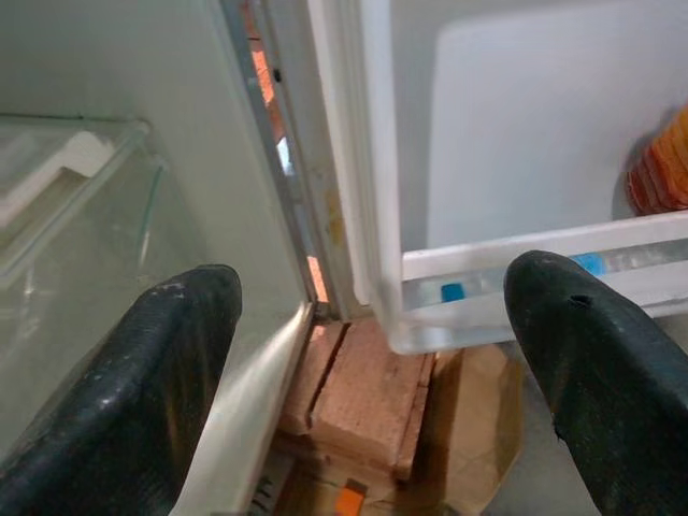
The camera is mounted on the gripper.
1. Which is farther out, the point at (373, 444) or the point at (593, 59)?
The point at (373, 444) is the farther one.
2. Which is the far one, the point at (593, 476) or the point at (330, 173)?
The point at (330, 173), I'd say.
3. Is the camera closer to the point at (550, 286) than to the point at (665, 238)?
Yes
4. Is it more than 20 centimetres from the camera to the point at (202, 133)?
Yes
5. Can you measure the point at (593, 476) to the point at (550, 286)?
About 3.2 centimetres.
